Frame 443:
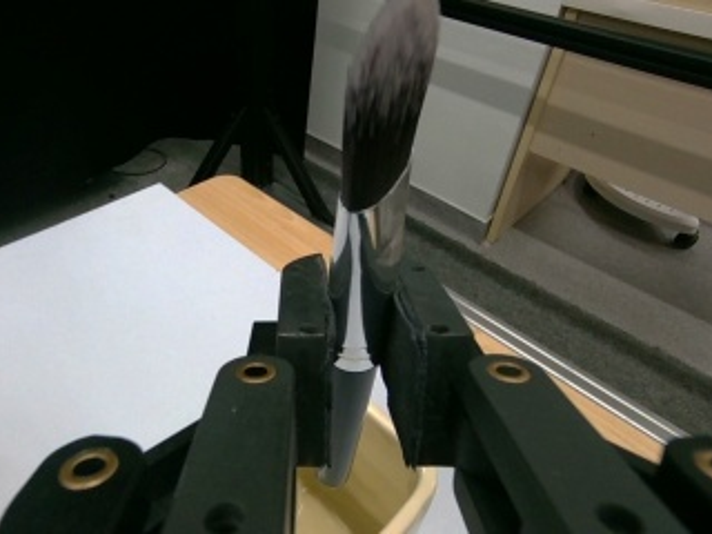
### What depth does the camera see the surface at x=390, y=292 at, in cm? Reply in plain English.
Roughly 9.3 cm from the viewpoint.

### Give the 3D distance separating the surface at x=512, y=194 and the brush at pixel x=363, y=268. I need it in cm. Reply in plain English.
It's about 144.5 cm.

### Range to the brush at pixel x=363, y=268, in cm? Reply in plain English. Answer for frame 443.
I'd estimate 8.8 cm.

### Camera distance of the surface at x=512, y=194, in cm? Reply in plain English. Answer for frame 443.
144.6 cm or so.

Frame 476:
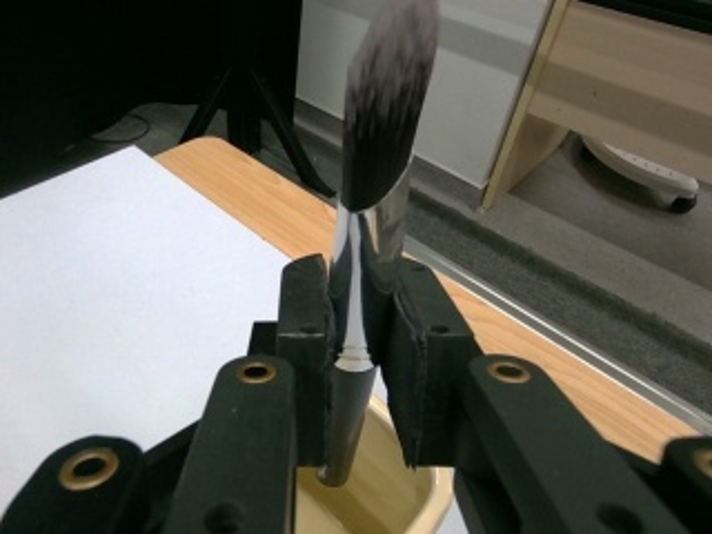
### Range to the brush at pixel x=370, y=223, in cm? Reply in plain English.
8.5 cm or so.

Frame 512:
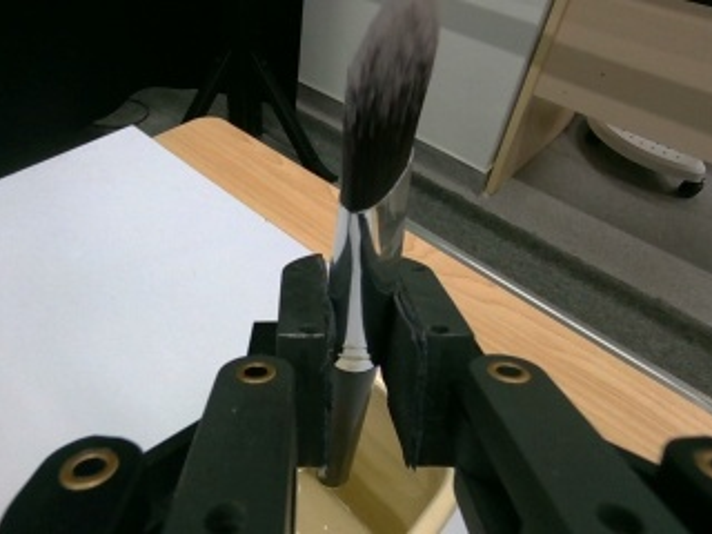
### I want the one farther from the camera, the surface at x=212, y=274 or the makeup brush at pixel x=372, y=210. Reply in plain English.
The surface at x=212, y=274, it's more distant.

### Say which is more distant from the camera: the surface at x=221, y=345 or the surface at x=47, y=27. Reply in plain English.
My answer is the surface at x=47, y=27.

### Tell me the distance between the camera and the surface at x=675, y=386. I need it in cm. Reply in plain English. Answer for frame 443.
The camera is 123.4 cm from the surface at x=675, y=386.

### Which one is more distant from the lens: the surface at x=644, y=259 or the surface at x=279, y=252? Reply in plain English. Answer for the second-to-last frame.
It would be the surface at x=644, y=259.

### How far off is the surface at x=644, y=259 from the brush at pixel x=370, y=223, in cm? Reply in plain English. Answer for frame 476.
Close to 158.1 cm.

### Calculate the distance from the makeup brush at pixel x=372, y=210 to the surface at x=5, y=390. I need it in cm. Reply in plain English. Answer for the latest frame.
Roughly 29.4 cm.

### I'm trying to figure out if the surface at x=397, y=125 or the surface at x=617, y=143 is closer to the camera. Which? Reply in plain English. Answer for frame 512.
The surface at x=397, y=125 is nearer.

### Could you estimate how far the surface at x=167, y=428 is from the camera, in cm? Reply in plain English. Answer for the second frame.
The depth is 28.1 cm.

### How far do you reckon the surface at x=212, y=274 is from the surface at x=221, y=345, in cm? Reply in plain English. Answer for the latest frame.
I get 6.4 cm.

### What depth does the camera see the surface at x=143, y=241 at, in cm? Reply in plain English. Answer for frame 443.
Somewhere near 45.9 cm.

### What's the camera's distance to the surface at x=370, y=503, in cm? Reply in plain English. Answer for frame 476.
The depth is 23.8 cm.

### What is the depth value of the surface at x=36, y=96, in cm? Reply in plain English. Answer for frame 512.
117.8 cm or so.

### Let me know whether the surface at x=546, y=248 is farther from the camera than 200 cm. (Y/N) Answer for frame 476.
N

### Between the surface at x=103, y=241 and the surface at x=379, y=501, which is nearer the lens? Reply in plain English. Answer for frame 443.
It's the surface at x=379, y=501.

